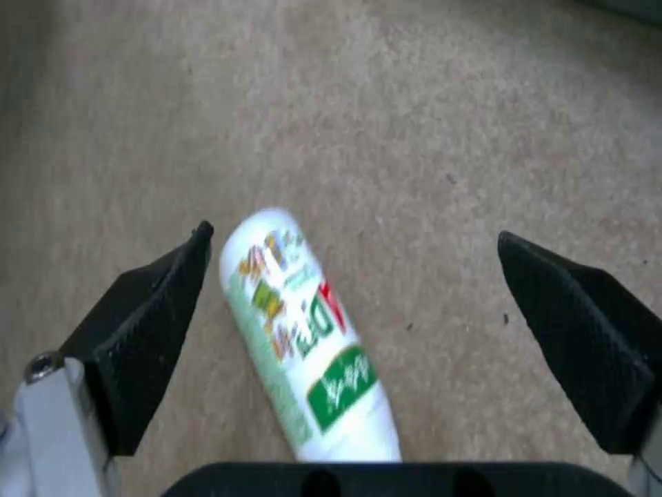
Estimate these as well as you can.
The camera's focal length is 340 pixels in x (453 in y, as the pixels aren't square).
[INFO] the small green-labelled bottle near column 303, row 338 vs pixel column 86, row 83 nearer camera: small green-labelled bottle near column 303, row 338
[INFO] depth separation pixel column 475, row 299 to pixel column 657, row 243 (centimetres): 5.1
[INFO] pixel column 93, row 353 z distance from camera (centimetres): 7.4
